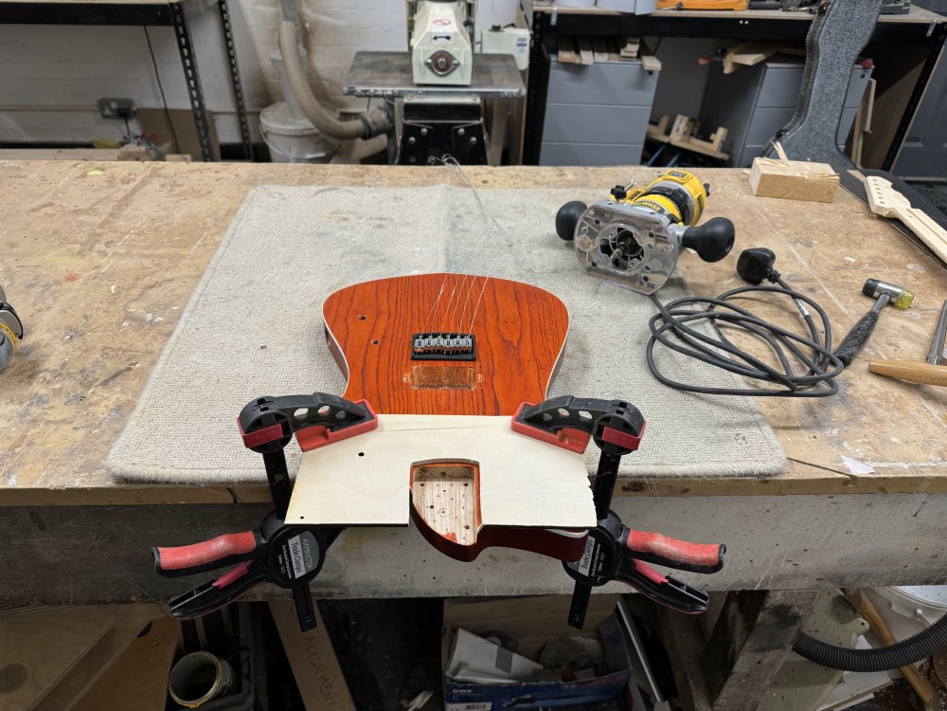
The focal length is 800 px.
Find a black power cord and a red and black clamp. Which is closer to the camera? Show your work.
Black power cord: pixel (749, 323), depth ≈ 111.0 cm
Red and black clamp: pixel (273, 535), depth ≈ 78.8 cm
Compare the depths: 78.8 < 111.0
Answer: red and black clamp
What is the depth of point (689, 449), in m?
0.902
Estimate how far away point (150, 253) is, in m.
1.215
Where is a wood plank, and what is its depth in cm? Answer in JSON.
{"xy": [442, 440], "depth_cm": 83.5}
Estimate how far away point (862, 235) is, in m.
1.351
